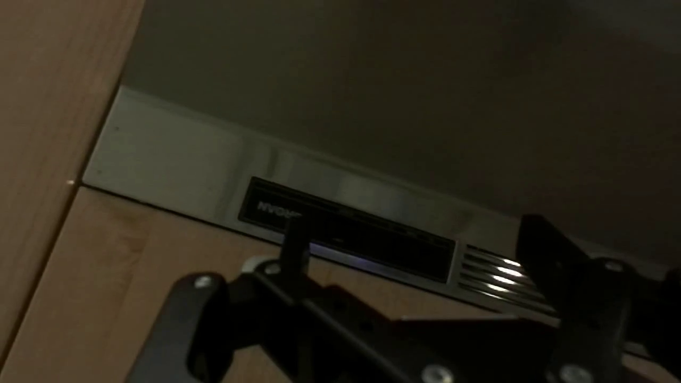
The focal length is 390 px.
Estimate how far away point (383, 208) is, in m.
0.274
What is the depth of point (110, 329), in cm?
24.1
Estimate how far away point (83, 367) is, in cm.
23.6
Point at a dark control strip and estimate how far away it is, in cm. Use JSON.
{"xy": [366, 239], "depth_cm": 26.9}
